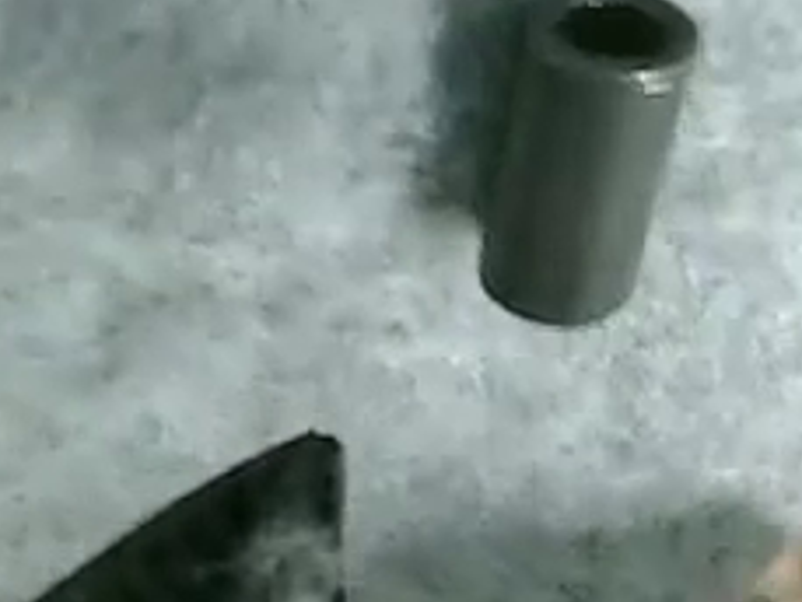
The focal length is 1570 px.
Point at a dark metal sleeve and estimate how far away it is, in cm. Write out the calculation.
Position in the image: (611, 50)
Edges: (511, 133), (663, 174)
Apparent size = sqrt((663 - 511)**2 + (174 - 133)**2) = 157 px
True size ~ 1.6 cm
Distance = focal length * true size / apparent size = 1570 * 1.6 / 157 = 16.0 cm
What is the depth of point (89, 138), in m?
0.157
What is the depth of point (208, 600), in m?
0.104
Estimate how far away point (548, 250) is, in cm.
16.2
